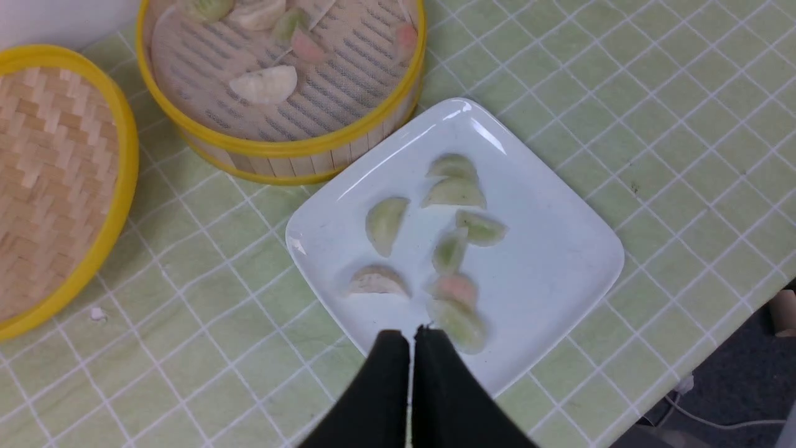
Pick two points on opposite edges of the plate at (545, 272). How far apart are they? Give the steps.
Physical span ~ 23.4 cm
Opposite edges: (357, 160), (547, 351)
Span in pixels = sqrt((547 - 357)**2 + (351 - 160)**2) = 269 px
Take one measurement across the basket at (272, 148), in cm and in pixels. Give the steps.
Physical span ~ 23.2 cm
Opposite edges: (150, 92), (419, 92)
Span in pixels = 419 - 150 = 269 px
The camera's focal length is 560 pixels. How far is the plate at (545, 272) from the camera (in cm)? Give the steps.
Depth = focal length * physical span / span in pixels = 560 * 23.4 / 269 = 48.7 cm
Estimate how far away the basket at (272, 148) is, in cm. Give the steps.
Depth = focal length * physical span / span in pixels = 560 * 23.2 / 269 = 48.3 cm
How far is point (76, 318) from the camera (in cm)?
47.4
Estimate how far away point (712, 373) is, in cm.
123.5
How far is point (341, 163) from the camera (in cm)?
50.2
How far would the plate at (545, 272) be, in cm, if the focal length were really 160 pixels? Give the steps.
Depth = focal length * physical span / span in pixels = 160 * 23.4 / 269 = 13.9 cm
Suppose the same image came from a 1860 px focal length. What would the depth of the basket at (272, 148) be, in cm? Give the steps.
Depth = focal length * physical span / span in pixels = 1860 * 23.2 / 269 = 160.4 cm
